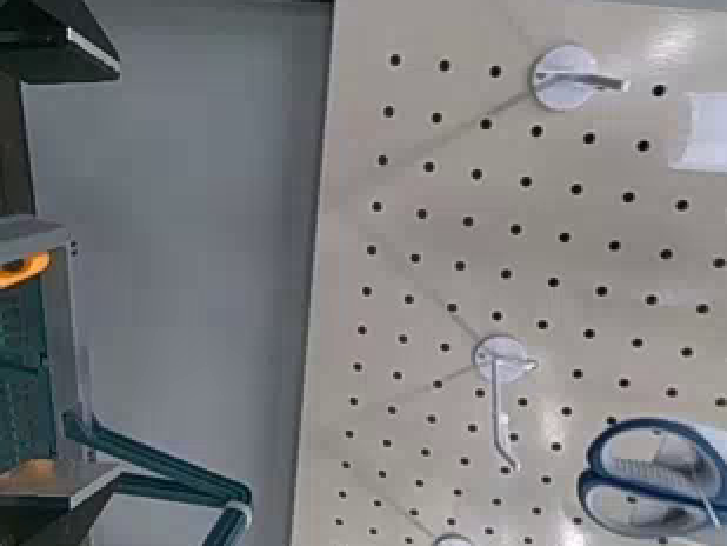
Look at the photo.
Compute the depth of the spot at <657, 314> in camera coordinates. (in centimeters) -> Depth: 30.4 cm.
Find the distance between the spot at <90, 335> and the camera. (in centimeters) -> Roughly 45.7 cm from the viewpoint.
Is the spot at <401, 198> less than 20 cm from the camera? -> nope
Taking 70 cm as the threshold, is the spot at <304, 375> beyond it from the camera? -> nope
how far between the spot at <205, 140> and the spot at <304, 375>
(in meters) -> Straight line: 0.187 m.
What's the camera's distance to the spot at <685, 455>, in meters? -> The depth is 0.243 m.
